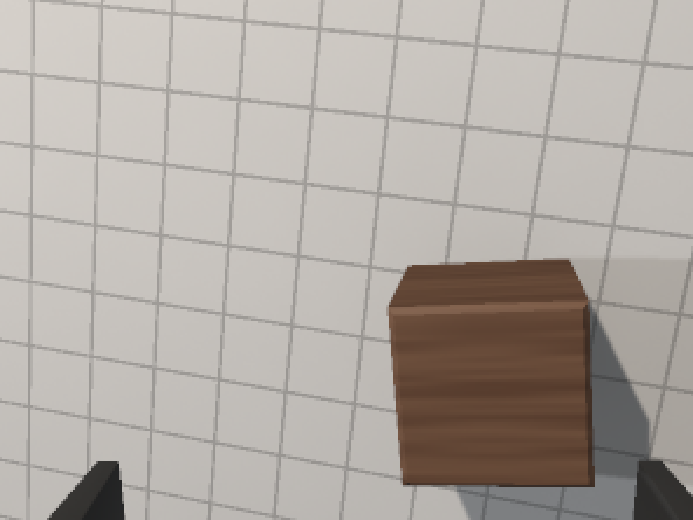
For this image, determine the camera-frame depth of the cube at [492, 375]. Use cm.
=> 11.2 cm
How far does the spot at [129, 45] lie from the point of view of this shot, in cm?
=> 14.5 cm
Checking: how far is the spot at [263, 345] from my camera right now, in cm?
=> 15.4 cm
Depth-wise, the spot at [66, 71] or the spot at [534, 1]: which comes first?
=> the spot at [534, 1]
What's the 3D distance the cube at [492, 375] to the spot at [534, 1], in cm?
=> 6.9 cm
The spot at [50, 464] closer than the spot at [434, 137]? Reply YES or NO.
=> NO
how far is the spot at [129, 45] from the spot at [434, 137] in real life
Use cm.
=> 6.5 cm
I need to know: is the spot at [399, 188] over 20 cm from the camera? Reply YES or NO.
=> NO
